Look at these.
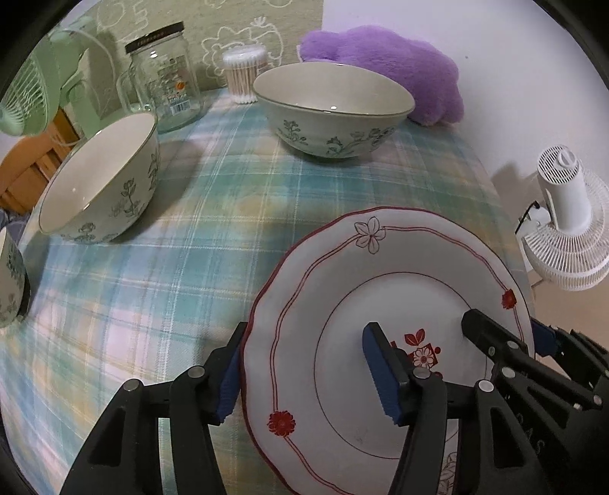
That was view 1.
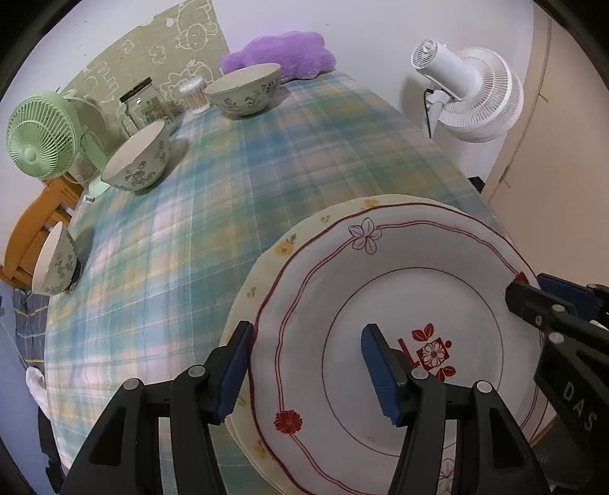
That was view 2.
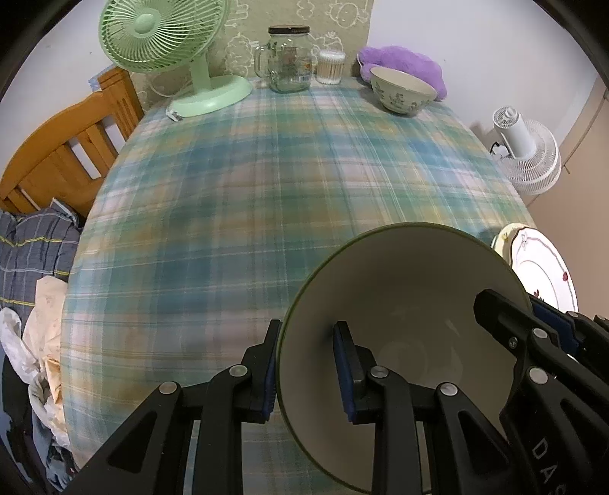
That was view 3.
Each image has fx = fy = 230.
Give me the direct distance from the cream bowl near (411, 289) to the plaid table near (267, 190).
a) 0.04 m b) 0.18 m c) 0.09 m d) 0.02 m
b)

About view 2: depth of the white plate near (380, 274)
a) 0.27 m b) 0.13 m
b)

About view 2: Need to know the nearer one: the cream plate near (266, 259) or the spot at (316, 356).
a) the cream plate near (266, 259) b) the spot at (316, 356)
b)

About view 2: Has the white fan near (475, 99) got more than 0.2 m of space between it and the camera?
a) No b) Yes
b)

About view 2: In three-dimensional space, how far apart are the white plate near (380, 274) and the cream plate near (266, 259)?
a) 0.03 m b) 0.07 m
b)

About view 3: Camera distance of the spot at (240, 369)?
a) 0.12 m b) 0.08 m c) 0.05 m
b)

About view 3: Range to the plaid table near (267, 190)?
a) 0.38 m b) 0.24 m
b)

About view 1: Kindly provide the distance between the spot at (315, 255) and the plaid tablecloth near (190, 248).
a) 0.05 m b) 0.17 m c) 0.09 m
c)

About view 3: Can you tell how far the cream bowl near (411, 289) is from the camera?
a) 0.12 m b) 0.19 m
a)

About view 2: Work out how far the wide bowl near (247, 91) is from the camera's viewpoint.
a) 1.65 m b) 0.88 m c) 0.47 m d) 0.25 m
d)

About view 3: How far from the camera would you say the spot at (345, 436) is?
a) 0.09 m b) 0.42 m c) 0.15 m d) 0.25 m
a)

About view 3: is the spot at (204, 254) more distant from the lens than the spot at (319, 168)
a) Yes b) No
b)

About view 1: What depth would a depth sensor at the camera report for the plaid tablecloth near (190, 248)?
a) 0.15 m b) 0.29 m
a)

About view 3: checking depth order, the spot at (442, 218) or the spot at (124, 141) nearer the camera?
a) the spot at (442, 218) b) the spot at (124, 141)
a)

